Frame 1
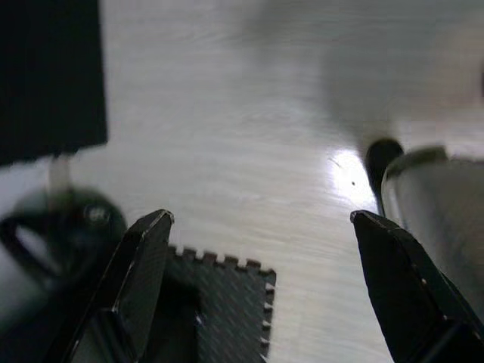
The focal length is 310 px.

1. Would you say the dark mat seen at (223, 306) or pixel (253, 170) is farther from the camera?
The dark mat seen at (223, 306).
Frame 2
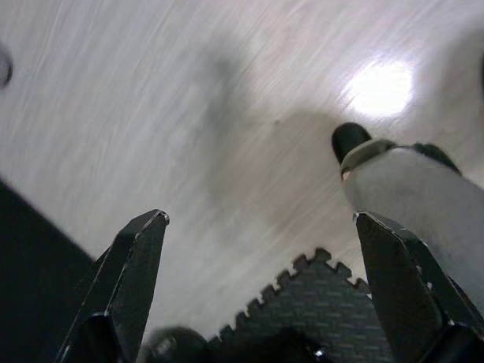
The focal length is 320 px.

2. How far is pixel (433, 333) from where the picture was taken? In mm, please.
68 mm.
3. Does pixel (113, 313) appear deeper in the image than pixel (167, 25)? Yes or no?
No.
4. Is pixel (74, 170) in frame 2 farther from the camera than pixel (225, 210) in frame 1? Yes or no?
Yes.
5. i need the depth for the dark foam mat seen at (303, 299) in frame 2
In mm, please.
731 mm.
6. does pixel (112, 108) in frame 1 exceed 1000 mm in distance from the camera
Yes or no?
No.
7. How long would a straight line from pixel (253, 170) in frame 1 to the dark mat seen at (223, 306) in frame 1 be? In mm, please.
355 mm.
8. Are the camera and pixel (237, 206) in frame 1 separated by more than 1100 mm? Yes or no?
No.
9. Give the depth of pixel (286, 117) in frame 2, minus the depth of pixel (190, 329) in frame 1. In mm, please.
-154 mm.
